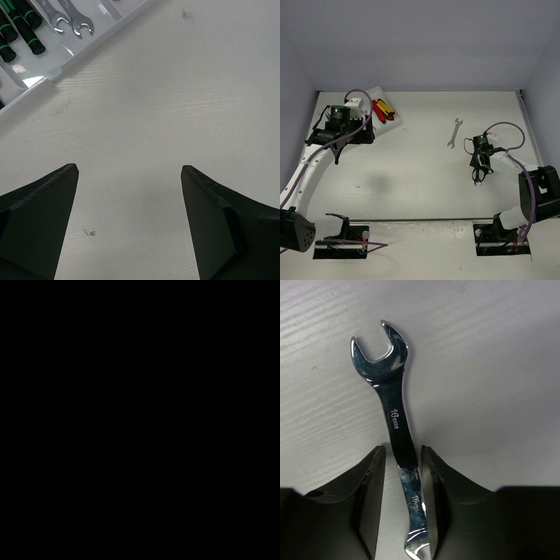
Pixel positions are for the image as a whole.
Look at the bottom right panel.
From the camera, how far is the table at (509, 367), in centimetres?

Looks like 13.5cm.

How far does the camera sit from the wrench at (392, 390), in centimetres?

The wrench at (392, 390) sits about 13.3cm away.

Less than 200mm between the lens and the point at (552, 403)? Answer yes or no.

yes

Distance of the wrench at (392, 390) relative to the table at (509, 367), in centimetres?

Straight line: 6.8cm.

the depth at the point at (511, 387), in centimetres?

Approximately 13.9cm.

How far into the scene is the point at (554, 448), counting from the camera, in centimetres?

I'd estimate 15.2cm.

